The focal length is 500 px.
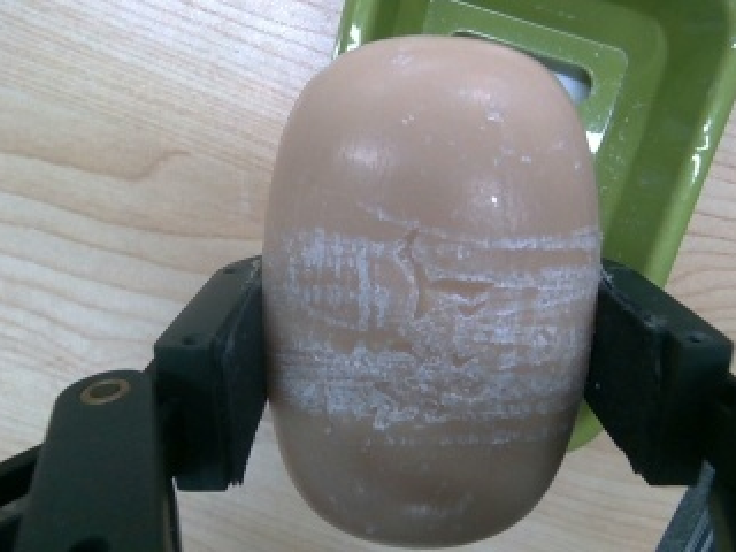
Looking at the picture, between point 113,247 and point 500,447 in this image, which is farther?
point 113,247

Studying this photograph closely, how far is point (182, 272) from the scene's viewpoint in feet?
0.530

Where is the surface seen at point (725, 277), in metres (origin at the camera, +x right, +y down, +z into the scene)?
(0.116, 0.000, 0.155)

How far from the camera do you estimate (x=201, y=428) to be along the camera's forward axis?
69 mm

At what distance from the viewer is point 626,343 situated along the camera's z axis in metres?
0.076

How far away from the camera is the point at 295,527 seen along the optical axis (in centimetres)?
17.8

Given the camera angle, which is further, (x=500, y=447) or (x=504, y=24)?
(x=504, y=24)

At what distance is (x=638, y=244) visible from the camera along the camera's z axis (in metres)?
0.119

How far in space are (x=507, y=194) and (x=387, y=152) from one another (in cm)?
1.7

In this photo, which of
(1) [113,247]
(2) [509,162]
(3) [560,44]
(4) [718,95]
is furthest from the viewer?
(1) [113,247]

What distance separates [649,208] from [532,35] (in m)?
0.059

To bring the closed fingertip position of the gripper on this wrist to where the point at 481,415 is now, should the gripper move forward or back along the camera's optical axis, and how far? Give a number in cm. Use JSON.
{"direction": "back", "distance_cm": 3.7}

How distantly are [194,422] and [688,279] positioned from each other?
0.155 metres

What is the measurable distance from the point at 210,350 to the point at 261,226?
0.095 metres

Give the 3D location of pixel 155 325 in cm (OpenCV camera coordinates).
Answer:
(-6.9, 1.6, 16.5)

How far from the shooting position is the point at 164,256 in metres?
0.161

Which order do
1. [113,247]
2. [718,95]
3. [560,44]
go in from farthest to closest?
[113,247] > [560,44] > [718,95]

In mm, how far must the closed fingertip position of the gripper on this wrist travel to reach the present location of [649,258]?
52

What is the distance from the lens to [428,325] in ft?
0.234

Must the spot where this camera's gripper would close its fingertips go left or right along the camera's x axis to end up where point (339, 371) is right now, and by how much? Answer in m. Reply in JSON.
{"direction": "left", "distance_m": 0.019}

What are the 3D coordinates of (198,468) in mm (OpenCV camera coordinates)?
(-23, 27, 71)

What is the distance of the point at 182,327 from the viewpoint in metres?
0.073

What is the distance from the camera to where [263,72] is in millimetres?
148

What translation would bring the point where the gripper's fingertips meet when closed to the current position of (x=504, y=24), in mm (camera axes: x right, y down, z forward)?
(24, -76, 25)

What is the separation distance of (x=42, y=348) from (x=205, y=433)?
0.130 metres

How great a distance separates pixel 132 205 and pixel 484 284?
0.418 feet

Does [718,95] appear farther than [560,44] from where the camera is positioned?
No
